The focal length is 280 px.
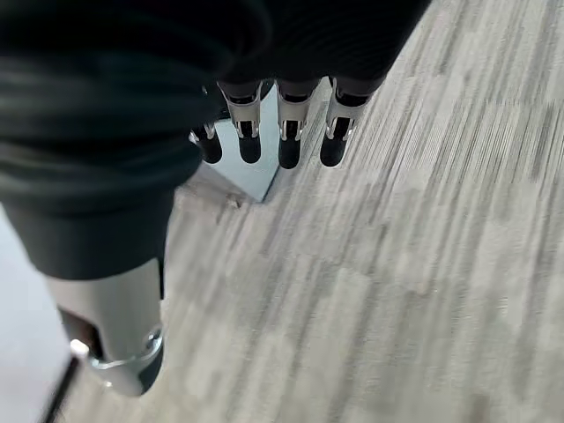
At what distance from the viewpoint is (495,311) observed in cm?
48.0

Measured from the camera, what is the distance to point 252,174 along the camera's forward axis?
2.441 feet

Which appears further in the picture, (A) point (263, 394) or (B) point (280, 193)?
(B) point (280, 193)

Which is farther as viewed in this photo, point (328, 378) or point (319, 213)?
point (319, 213)

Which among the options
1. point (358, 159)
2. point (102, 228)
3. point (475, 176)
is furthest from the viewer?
point (358, 159)

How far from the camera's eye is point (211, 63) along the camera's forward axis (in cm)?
6.2

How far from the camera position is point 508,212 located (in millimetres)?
515

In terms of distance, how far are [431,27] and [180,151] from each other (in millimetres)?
951

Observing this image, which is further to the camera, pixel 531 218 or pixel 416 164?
pixel 416 164

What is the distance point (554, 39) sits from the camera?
0.570 meters

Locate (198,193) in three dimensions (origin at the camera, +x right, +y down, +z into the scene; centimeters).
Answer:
(-24.9, -11.1, 98.9)

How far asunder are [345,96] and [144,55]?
105 mm

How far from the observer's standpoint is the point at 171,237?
0.986m

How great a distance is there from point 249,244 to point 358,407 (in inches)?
17.96

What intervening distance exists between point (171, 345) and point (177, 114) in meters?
0.904

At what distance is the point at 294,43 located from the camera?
0.077 metres

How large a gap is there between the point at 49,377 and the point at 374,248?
116.7cm

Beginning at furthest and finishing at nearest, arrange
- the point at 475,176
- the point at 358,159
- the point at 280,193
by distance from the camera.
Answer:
the point at 280,193 > the point at 358,159 > the point at 475,176

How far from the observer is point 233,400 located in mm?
678

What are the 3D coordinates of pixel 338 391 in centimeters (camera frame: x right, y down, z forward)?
(14.2, 33.9, 56.6)

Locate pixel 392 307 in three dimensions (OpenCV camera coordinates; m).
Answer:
(0.250, 0.167, 0.564)

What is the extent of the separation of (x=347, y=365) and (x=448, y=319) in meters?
0.213

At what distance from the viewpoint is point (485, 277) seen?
0.502m
